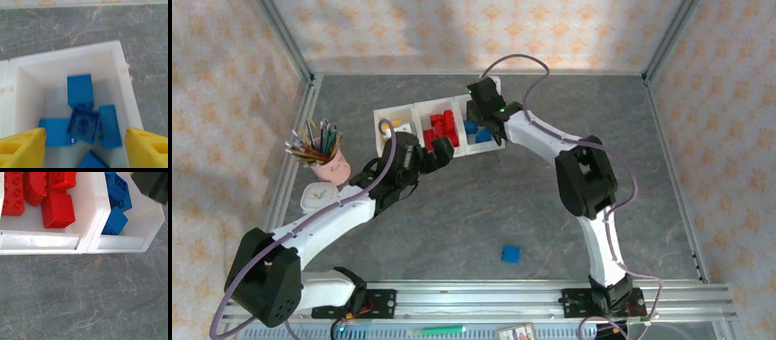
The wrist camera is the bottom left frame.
Q1. In the end effector's frame, what is the left/right and up/down move toward the red legos near 45,178, in inches? Just the number. Count right and down as positive.
A1. -2.1, -0.8

Q2. What forward advance puts the fingertips level with the red legos near 45,178, in inches? Just the number.
A2. 7.3

